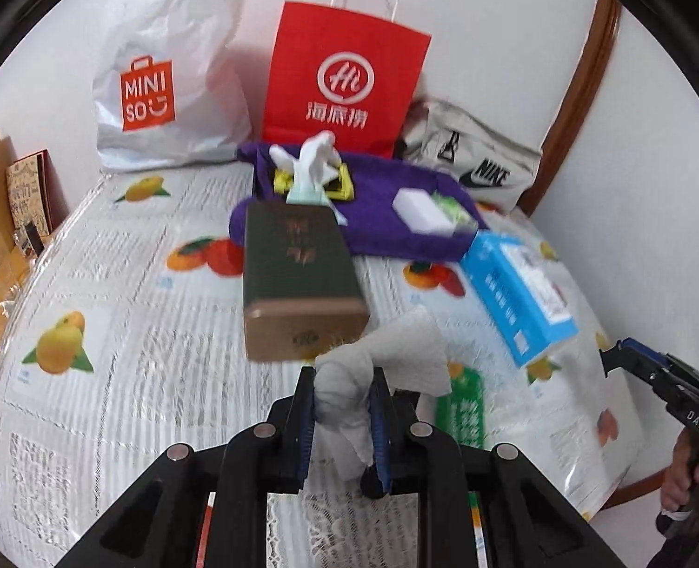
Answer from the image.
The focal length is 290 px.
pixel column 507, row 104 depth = 521 mm.
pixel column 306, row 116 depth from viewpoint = 392 mm.
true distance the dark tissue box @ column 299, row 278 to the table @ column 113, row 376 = 162 mm.
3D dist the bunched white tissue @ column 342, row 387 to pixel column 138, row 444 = 150 mm.
